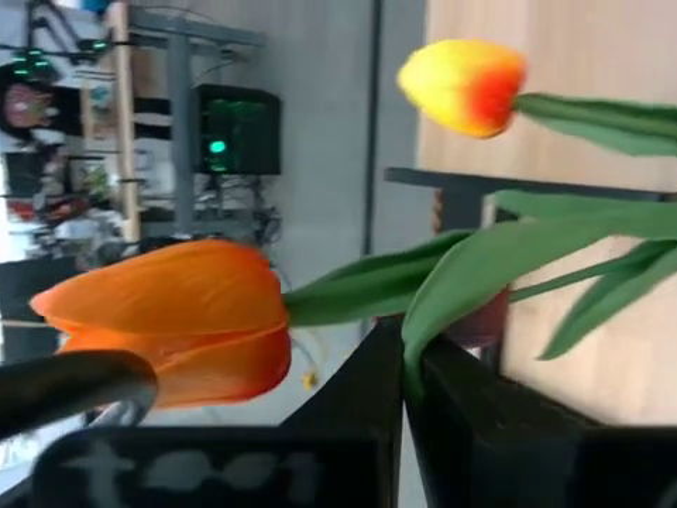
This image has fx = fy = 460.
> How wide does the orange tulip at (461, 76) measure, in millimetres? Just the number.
43
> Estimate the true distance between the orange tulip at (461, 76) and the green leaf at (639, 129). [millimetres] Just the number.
65
